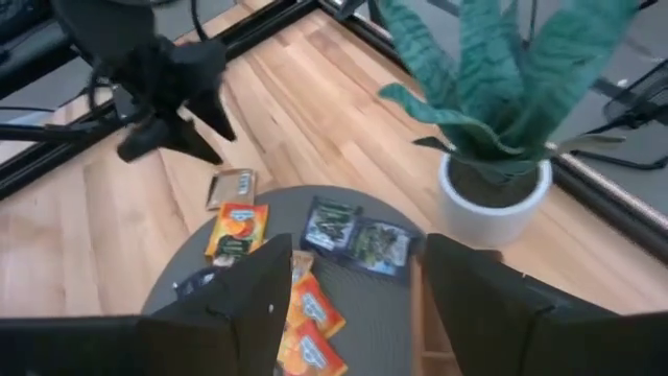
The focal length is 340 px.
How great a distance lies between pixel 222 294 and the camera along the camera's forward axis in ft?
0.21

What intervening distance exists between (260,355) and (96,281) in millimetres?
491

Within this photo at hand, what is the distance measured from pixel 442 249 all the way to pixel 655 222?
33.7 cm

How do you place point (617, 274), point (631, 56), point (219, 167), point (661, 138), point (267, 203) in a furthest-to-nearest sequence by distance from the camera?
point (631, 56) → point (661, 138) → point (219, 167) → point (267, 203) → point (617, 274)

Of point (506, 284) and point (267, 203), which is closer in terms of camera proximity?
point (506, 284)

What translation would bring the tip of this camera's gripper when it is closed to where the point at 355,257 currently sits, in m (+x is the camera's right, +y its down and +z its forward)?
(0.016, 0.055, 0.260)

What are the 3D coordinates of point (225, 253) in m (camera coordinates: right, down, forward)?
(-0.128, 0.077, 0.411)

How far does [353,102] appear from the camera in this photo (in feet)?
1.65

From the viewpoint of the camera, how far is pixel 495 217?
0.963 feet

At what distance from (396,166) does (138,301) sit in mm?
362

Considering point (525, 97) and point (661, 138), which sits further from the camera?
point (661, 138)

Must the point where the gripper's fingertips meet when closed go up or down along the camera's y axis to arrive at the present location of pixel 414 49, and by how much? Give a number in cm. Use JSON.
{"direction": "up", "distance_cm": 12.6}

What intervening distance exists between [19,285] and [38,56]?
54.2 cm

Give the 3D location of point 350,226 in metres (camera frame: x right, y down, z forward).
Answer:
(0.022, 0.042, 0.395)

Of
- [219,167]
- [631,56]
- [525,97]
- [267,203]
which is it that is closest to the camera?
[525,97]

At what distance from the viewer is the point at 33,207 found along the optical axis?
0.56 metres

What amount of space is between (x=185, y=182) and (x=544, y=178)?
0.46 m

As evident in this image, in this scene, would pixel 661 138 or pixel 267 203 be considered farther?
pixel 661 138

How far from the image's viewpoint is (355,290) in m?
0.36

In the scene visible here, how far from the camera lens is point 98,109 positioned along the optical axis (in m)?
0.63

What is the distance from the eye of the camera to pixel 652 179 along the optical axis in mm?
1118

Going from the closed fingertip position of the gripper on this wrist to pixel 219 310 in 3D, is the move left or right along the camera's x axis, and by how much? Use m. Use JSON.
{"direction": "left", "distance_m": 0.030}

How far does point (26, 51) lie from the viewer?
0.74 m

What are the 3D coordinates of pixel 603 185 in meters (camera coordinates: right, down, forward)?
(0.272, -0.005, 0.334)

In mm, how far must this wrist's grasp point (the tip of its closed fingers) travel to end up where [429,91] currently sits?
188

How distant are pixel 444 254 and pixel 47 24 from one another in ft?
3.50

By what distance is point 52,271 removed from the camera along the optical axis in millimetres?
479
